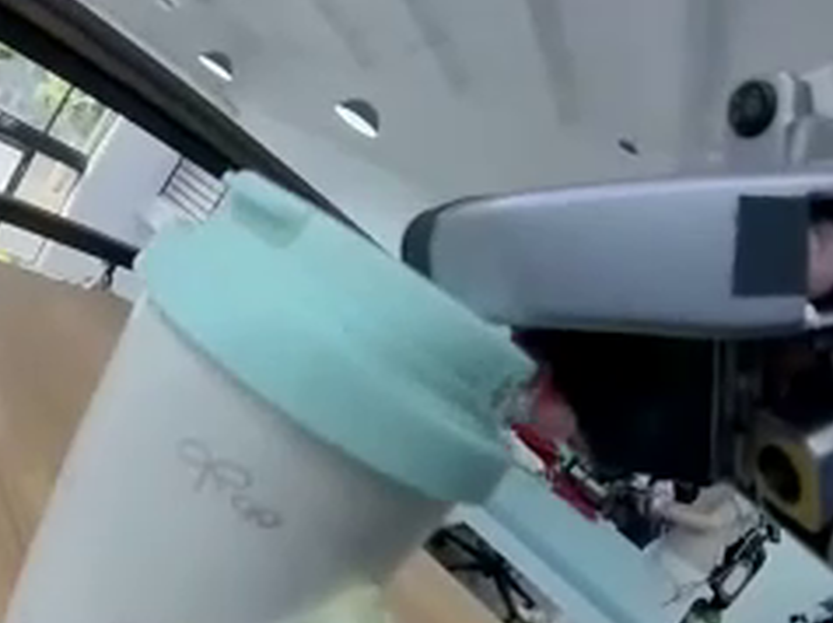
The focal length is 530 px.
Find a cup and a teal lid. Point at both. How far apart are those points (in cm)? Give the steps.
Cup: at (299, 404), depth ≈ 7.7 cm
Teal lid: at (278, 292), depth ≈ 7.8 cm
Difference in the image plane ≈ 1.7 cm
Depth difference = 7.8 − 7.7 = 0.1 cm
Straight-line distance = √(difference in the image plane² + depth difference²) = √(1.7² + 0.1²) = 1.7 cm
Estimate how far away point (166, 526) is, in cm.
9.1
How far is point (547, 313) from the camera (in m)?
0.096
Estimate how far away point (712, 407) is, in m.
0.140
